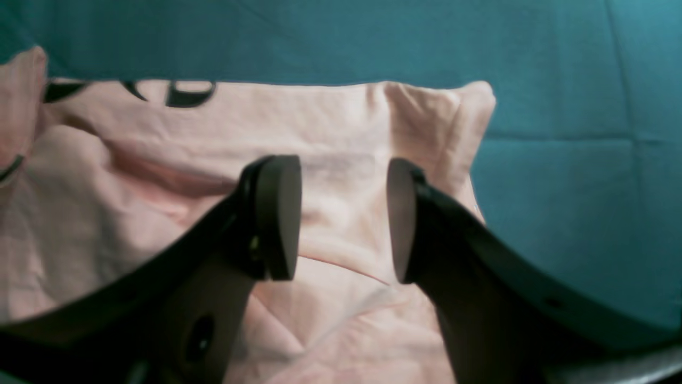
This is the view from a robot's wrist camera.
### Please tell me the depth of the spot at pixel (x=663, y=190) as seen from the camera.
9.7 in

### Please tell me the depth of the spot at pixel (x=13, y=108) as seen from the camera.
7.0 in

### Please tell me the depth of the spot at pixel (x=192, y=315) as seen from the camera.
2.5 in

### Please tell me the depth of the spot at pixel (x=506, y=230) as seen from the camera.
8.8 in

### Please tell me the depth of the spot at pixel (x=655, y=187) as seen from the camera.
9.7 in

